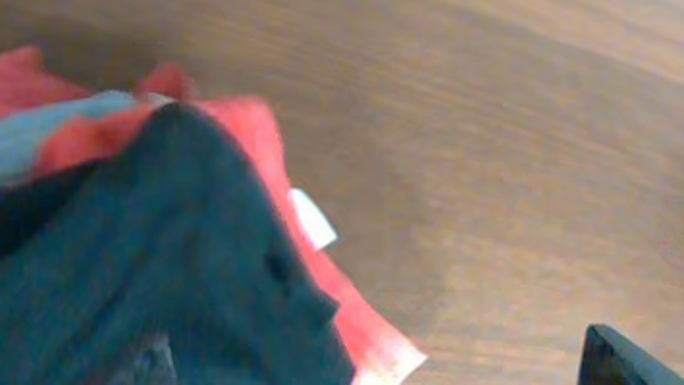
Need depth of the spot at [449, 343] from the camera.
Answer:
15.8in.
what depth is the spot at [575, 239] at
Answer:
17.6in.
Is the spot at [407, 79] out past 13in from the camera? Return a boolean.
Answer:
True
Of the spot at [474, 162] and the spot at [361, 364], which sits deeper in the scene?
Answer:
The spot at [474, 162].
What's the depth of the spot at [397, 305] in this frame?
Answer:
15.6in.
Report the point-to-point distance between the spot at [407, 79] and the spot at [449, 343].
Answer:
7.1in.
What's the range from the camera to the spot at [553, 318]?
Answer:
16.8in.
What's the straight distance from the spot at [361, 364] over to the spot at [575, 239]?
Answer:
8.5in.
